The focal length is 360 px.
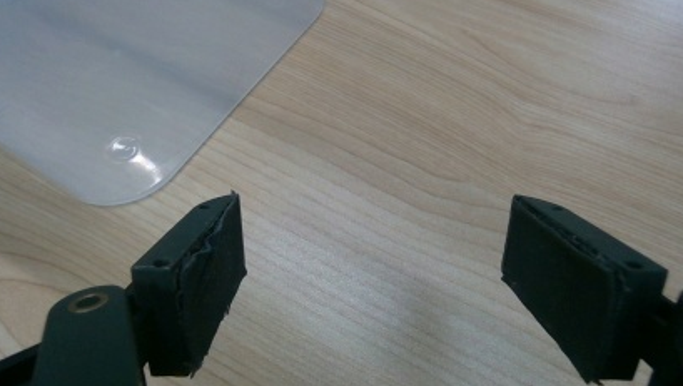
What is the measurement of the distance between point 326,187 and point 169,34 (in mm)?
125

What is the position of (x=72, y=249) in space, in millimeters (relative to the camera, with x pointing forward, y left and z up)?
(139, 104, -22)

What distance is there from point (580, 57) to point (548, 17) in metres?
0.03

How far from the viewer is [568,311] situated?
0.246ft

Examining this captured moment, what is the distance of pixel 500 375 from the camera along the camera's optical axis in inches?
5.04

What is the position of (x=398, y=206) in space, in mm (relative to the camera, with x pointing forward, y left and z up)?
(155, -24, -6)

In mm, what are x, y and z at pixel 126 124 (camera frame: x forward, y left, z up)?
(166, 99, 31)

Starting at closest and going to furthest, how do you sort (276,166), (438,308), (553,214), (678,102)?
(553,214)
(438,308)
(276,166)
(678,102)

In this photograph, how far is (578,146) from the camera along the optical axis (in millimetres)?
174

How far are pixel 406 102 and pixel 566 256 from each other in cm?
12.2

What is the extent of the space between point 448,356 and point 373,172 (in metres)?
0.08

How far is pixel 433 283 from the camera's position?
0.463 feet

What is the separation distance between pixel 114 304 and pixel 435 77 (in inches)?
6.85

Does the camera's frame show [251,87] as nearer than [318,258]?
No

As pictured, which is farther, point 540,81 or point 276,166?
point 540,81

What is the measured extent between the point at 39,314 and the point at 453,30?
9.17 inches

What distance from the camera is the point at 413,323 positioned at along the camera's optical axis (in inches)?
5.29

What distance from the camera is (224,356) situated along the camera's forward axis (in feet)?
0.41

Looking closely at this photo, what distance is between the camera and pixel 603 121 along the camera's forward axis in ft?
0.60

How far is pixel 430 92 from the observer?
184mm

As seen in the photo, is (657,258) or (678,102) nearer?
(657,258)

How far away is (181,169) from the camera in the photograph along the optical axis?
0.16 m

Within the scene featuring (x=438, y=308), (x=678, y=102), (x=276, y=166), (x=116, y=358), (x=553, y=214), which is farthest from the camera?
(x=678, y=102)
